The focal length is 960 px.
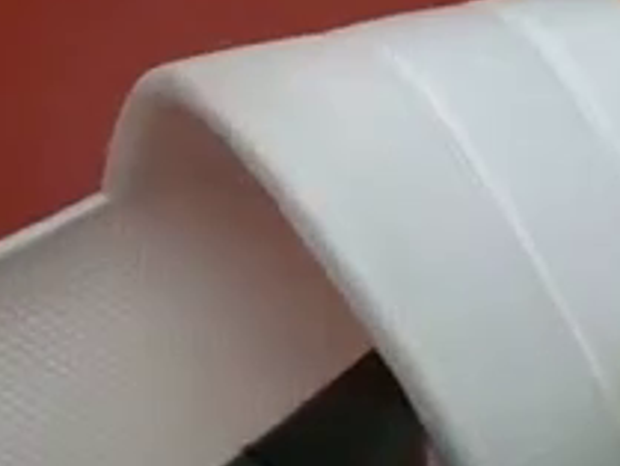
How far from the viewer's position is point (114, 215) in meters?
0.13

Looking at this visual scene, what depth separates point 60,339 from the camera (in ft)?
0.43

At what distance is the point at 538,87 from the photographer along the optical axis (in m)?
0.11

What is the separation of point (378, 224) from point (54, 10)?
4.38 inches

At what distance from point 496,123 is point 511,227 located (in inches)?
0.49

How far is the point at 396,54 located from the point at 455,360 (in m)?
0.04

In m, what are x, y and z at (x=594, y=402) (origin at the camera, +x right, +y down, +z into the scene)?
(0.029, 0.017, 0.096)

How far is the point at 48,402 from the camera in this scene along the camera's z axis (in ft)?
0.43

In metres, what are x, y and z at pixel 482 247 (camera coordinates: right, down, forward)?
(0.018, 0.002, 0.097)

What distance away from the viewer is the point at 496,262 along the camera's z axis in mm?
97

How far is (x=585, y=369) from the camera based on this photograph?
0.316ft

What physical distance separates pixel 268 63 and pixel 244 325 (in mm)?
40

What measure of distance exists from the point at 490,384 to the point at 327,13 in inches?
4.35

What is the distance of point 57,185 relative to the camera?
17.4 cm

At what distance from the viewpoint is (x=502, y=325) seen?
0.311ft

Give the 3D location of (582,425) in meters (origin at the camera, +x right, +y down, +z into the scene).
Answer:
(0.028, 0.020, 0.095)

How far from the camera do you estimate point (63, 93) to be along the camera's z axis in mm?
180
